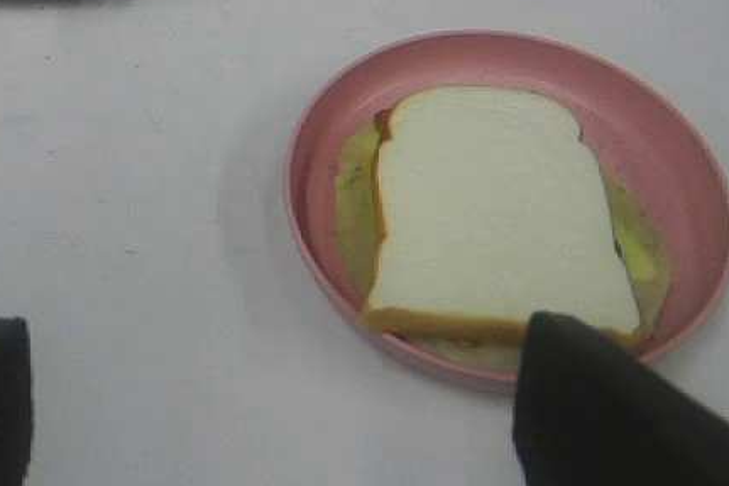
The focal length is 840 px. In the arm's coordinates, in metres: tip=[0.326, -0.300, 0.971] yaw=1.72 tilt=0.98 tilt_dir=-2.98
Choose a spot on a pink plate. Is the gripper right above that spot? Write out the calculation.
Pink plate: at (679, 173)
Going straight down, the gripper lands: below the picture
Offset right in the picture: about 0.202 m
Offset up in the picture: about 0.188 m
Picture right, in the arm's axes = (cos(yaw), sin(yaw)) = (cos(1.72), sin(1.72)) = (-0.149, 0.989)
Picture up, in the arm's axes = (-sin(yaw), cos(yaw)) = (-0.989, -0.149)
Move = offset right * picture right + offset up * picture up = 0.202 * (-0.149, 0.989) + 0.188 * (-0.989, -0.149) = (-0.216, 0.172) m
Target = tip + move = (0.326, -0.300) + (-0.216, 0.172) = (0.110, -0.128) m
Distance to move = sqrt((-0.216)^2 + 0.172^2) = 0.276 m
Lined up (within 0.02 m)? 0.276 >= 0.02, so no
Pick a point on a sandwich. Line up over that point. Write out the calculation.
Sandwich: at (498, 215)
Going straight down, the gripper lands: below the picture
Offset right in the picture: about 0.099 m
Offset up in the picture: about 0.146 m
Picture right, in the arm's axes = (cos(yaw), sin(yaw)) = (cos(1.72), sin(1.72)) = (-0.149, 0.989)
Picture up, in the arm's axes = (-sin(yaw), cos(yaw)) = (-0.989, -0.149)
Move = offset right * picture right + offset up * picture up = 0.099 * (-0.149, 0.989) + 0.146 * (-0.989, -0.149) = (-0.159, 0.076) m
Target = tip + move = (0.326, -0.300) + (-0.159, 0.076) = (0.167, -0.224) m
Distance to move = sqrt((-0.159)^2 + 0.076^2) = 0.176 m
Lined up before moving (within 0.02 m)? 0.176 >= 0.02, so no
